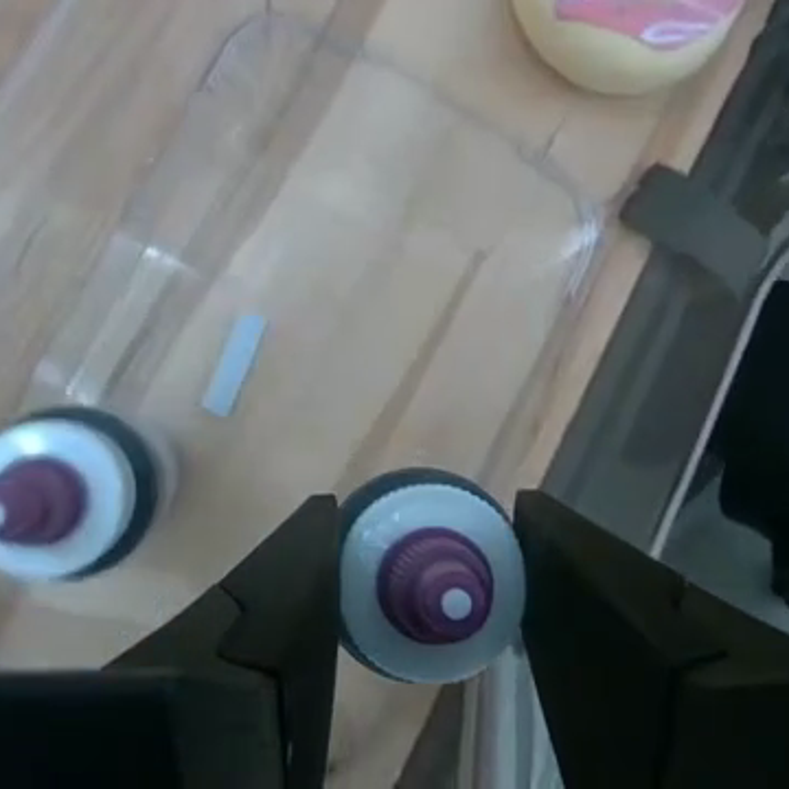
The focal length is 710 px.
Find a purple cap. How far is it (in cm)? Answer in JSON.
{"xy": [435, 570], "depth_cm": 9.1}
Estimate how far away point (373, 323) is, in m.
0.238
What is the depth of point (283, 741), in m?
0.061
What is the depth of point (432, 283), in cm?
24.3
